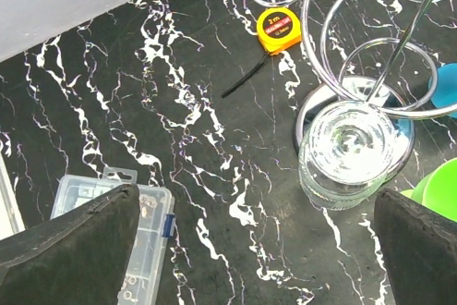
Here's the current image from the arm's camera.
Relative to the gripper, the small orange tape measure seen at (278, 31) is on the right.
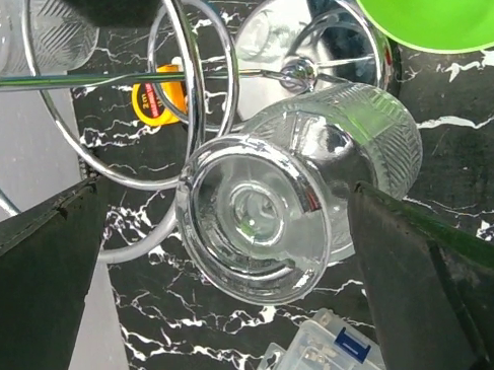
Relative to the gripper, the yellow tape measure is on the left.
